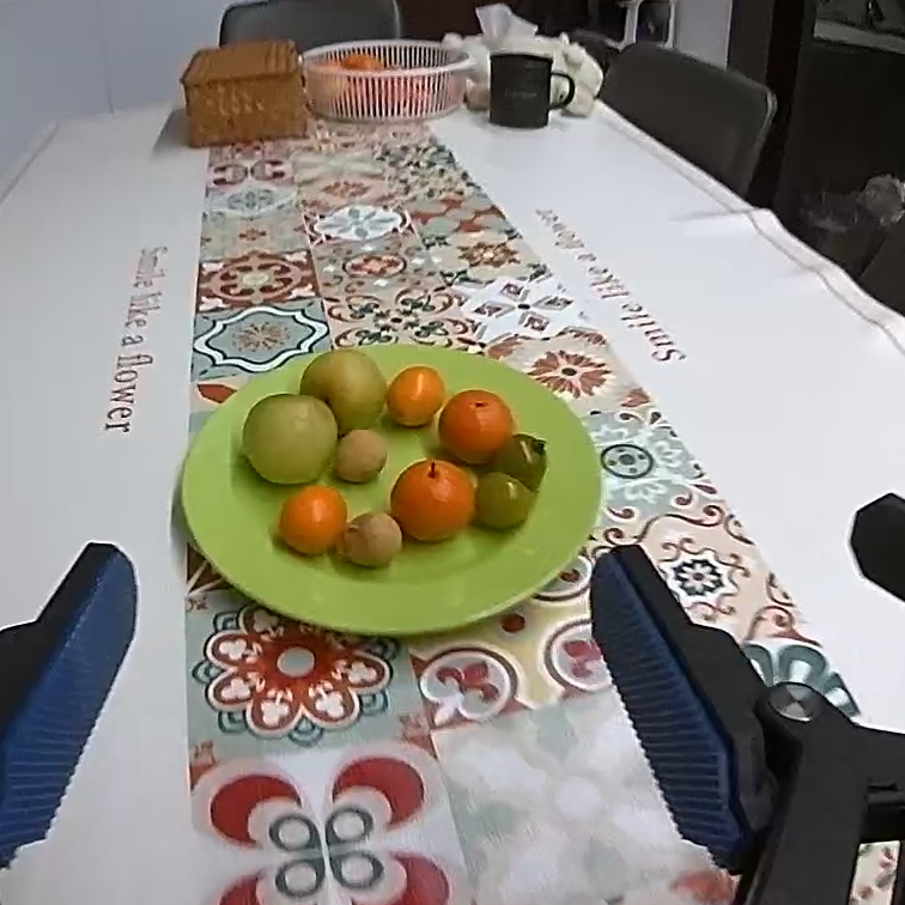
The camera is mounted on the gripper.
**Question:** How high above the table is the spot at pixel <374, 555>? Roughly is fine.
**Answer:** 2 cm

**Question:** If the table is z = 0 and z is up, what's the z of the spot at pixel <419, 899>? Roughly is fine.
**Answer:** 0 cm

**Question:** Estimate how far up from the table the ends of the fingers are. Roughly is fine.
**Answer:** 18 cm

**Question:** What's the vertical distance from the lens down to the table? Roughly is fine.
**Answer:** 28 cm

